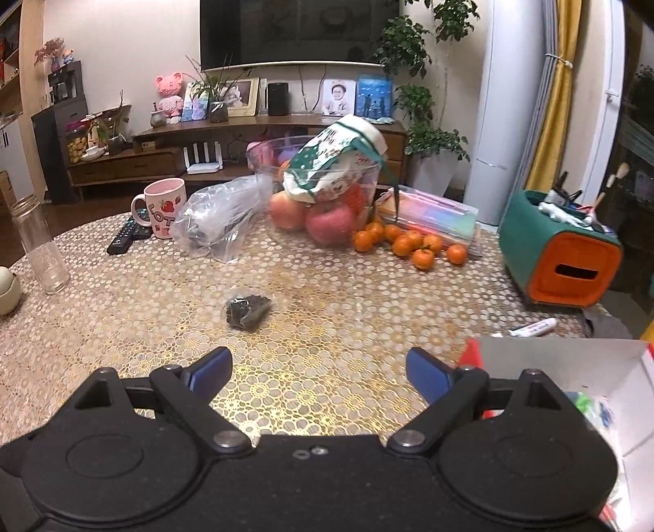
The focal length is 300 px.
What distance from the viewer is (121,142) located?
5.550 ft

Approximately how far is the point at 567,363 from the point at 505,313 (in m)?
0.173

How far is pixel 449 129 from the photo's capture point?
1.478 m

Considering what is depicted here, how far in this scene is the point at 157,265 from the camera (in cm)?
46.7

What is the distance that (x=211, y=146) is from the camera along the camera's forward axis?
1752 mm

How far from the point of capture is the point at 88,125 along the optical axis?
1.623 meters

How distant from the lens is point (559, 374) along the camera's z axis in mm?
232

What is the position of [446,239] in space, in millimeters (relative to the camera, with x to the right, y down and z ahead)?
(219, -70, 495)

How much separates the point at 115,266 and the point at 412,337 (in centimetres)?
50.5

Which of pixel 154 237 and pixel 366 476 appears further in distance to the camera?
pixel 154 237

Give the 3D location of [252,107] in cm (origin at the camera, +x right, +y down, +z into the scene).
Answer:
(-42.8, -108.4, 166.4)

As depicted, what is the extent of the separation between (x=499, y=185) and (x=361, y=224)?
1286 millimetres

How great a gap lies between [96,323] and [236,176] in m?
1.488

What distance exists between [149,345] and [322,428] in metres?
0.236

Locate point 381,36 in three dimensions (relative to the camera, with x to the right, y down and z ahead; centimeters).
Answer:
(31.2, -125.4, 117.8)

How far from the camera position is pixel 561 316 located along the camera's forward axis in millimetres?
382

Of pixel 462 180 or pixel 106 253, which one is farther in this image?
pixel 462 180

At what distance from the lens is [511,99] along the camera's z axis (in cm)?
107.3

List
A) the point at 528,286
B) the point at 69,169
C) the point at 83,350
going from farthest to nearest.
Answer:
the point at 69,169 > the point at 528,286 > the point at 83,350

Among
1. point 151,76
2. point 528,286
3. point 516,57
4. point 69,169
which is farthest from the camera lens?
point 69,169

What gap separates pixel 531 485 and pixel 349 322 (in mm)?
344

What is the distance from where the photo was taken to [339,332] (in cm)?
36.7

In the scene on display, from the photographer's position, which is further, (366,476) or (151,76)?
(151,76)
